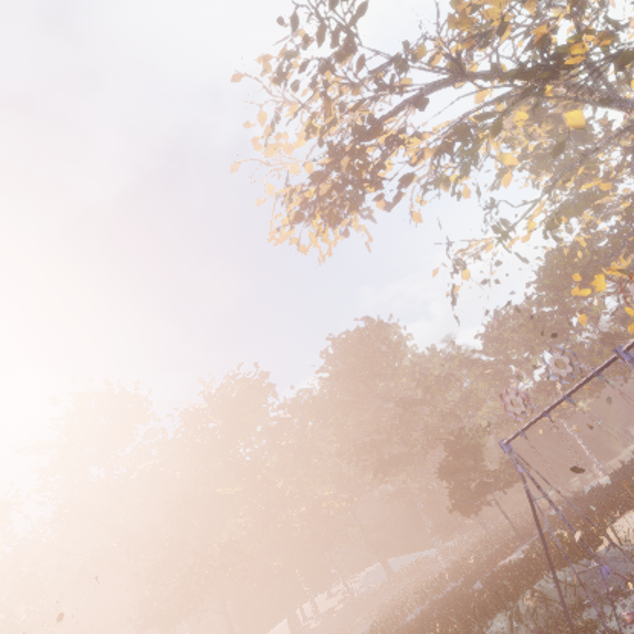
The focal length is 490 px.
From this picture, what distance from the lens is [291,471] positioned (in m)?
68.0

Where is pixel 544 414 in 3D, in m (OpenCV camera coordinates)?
(7.31, 3.04, 16.83)

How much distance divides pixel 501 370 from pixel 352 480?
3260 centimetres

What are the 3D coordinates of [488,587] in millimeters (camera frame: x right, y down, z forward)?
(9299, 14684, 29511)

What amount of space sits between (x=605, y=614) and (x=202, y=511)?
4743cm

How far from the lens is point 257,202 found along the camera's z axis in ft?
81.4

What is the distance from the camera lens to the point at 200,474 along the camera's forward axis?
68.6 metres

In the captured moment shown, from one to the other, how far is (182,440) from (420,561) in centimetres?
4296

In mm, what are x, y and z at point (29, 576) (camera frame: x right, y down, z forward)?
(-29039, 25716, 50432)

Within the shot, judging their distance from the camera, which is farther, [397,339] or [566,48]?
[397,339]

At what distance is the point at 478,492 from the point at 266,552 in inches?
1503

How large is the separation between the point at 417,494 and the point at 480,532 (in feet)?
32.2

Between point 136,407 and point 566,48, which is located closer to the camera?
point 566,48

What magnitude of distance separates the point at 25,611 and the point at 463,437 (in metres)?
46.7

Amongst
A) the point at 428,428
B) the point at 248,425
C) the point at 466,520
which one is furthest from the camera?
the point at 248,425

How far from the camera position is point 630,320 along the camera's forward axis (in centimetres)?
4488

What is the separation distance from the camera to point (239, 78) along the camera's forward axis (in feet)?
72.3

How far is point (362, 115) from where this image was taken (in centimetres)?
2302

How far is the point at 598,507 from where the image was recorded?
31.2 m

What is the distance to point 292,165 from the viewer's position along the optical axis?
2516cm

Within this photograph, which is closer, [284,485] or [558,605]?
[558,605]

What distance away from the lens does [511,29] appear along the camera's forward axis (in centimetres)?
2230

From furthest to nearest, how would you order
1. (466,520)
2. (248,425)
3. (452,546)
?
(452,546) → (248,425) → (466,520)
